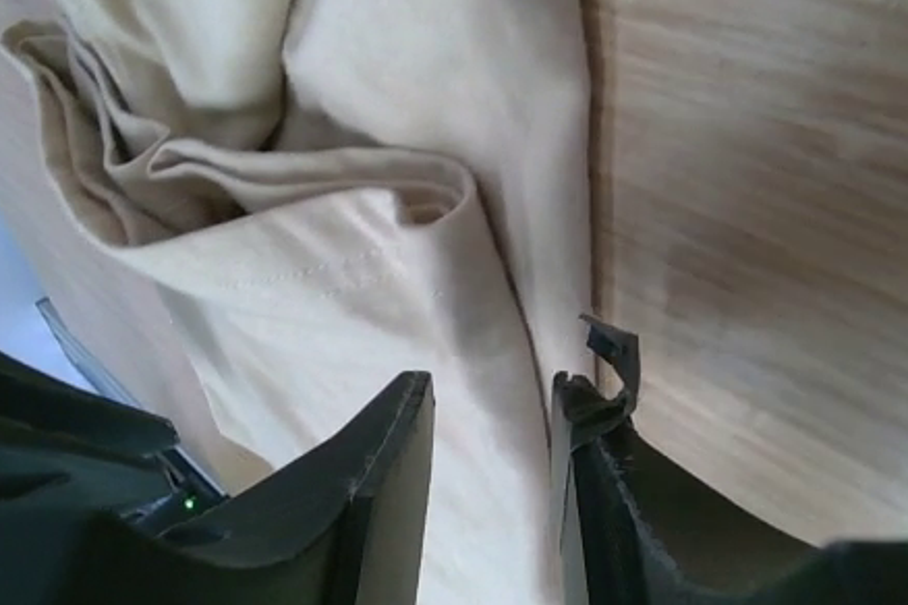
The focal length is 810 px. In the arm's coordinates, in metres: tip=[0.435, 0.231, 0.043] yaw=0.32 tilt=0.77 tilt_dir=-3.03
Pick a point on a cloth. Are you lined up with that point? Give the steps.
Cloth: pixel (309, 81)
Going straight down, the gripper lands at: (555, 336)
Offset right in the picture ≈ -0.062 m
Offset up in the picture ≈ 0.034 m
Picture right, in the arm's axes = (cos(yaw), sin(yaw)) = (cos(0.32), sin(0.32)) = (0.949, 0.315)
Picture up, in the arm's axes = (-sin(yaw), cos(yaw)) = (-0.315, 0.949)
Move = offset right · picture right + offset up · picture up = -0.062 · (0.949, 0.315) + 0.034 · (-0.315, 0.949) = (-0.070, 0.013) m
Target = tip + move = (0.435, 0.231) + (-0.070, 0.013) = (0.365, 0.244) m
Length of the move = √((-0.070)² + 0.013²) = 0.071 m
Lined up (within 0.02 m)? 0.071 ≥ 0.02, so no
